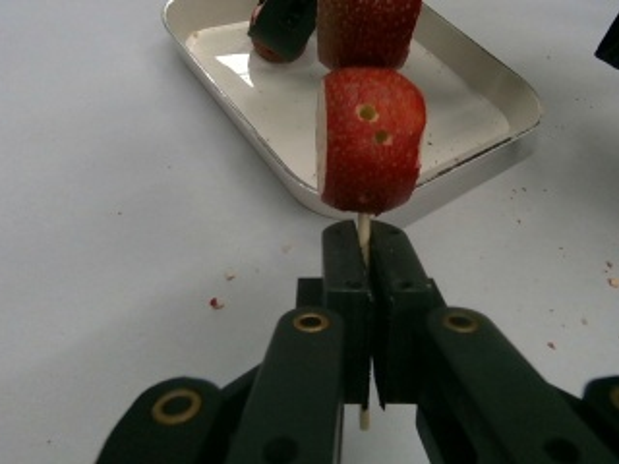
If I'm looking through this camera, how far away is the spot at [443, 279]? Answer: Approximately 15.7 cm.
Farther one, the spot at [339, 29] or the spot at [569, 205]? Answer: The spot at [569, 205].
Which of the spot at [372, 87] and the spot at [109, 285] is at the greater distance from the camera? Answer: The spot at [109, 285].
The spot at [345, 87] and the spot at [66, 149]: which is further from the camera? Answer: The spot at [66, 149].
Determine the distance from the spot at [109, 285] to the spot at [569, 205]. Answer: Approximately 19.8 cm.
